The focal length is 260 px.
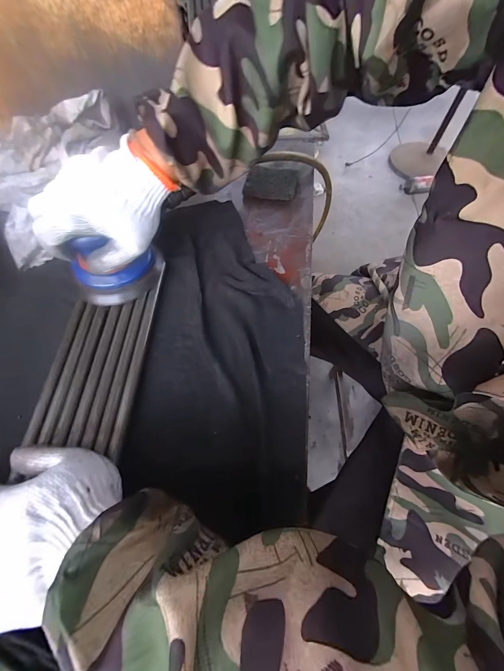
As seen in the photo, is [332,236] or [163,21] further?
[332,236]

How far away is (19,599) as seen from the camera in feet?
0.597

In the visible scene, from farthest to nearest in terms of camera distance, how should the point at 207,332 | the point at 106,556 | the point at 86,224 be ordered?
1. the point at 207,332
2. the point at 86,224
3. the point at 106,556

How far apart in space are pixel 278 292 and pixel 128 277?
189mm

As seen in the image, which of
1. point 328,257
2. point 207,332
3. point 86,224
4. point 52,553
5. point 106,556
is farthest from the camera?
point 328,257

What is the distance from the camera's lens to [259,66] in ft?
0.690

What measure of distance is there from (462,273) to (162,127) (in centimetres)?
27.4

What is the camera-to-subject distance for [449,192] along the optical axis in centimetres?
19.3

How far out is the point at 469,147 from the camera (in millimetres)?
175

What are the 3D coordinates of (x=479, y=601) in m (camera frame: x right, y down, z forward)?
(0.092, 0.108, 0.106)

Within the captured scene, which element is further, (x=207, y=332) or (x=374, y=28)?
(x=207, y=332)

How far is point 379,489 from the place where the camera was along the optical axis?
0.337 metres

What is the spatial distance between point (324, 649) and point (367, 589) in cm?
4.4

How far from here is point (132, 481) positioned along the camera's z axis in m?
0.239

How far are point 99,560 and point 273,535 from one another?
4.02 inches

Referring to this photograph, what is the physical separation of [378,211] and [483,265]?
1489mm

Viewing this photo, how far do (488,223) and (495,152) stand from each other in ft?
0.141

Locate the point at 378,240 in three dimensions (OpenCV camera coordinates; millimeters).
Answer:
(608, -456, 1253)

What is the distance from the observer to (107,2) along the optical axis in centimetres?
37.4

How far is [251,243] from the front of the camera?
0.393m

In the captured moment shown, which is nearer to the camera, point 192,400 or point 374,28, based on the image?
point 374,28

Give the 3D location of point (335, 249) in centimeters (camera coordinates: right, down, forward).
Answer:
(41.3, -42.6, 128.9)

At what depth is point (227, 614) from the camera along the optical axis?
0.127 meters
